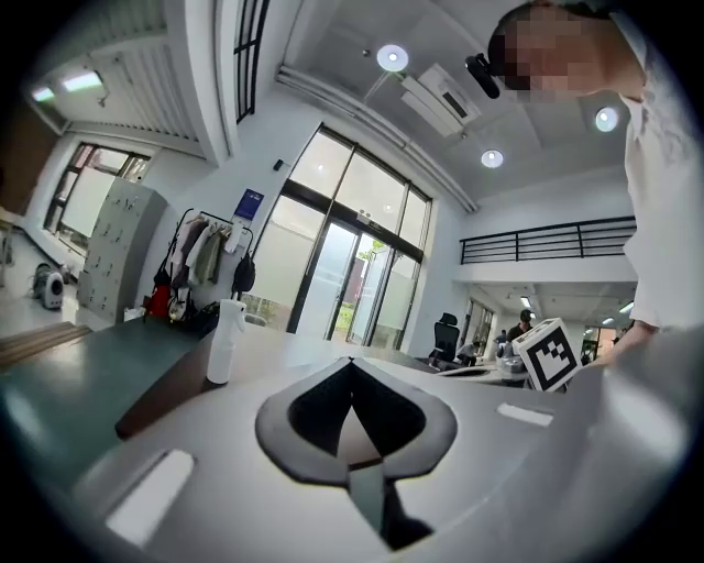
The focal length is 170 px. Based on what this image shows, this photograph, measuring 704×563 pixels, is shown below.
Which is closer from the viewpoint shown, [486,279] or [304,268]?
[304,268]

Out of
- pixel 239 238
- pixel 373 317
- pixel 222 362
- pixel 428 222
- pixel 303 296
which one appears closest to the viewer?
pixel 222 362

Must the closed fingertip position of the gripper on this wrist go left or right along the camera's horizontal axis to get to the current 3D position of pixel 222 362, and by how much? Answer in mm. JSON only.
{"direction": "left", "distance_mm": 283}

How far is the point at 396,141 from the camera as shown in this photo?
2.92 m

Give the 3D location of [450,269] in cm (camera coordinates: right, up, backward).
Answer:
(260.6, 26.9, -403.8)

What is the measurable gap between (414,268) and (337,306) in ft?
7.03

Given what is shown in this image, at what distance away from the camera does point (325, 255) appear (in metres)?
2.88

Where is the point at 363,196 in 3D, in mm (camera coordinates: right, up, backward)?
(232, 1730, -3204)

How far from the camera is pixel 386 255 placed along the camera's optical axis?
350.2 centimetres

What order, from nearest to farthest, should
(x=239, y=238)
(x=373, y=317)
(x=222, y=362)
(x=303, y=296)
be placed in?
(x=222, y=362)
(x=239, y=238)
(x=303, y=296)
(x=373, y=317)

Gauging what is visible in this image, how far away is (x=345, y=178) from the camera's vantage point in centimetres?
301.2

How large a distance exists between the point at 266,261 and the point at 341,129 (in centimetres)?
310.4

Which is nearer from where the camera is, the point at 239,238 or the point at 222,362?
the point at 222,362

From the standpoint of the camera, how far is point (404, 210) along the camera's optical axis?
3.64 m

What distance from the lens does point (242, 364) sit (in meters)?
0.39

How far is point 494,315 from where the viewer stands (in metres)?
5.65

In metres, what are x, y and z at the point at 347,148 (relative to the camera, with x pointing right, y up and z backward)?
(-0.112, 2.810, -3.015)

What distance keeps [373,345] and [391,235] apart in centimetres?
239.9

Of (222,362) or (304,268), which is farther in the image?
(304,268)

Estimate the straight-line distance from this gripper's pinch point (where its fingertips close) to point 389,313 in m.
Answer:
3.61

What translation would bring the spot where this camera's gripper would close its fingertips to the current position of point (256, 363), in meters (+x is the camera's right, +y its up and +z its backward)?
(-0.290, -0.194, -0.313)

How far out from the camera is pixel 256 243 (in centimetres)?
230.9

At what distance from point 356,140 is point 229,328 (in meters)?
4.17

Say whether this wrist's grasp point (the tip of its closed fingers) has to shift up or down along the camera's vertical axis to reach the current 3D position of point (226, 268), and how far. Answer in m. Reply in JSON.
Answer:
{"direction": "up", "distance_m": 0.204}

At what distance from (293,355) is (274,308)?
2235 millimetres

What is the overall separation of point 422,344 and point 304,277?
3068 mm

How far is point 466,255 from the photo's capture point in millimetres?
4059
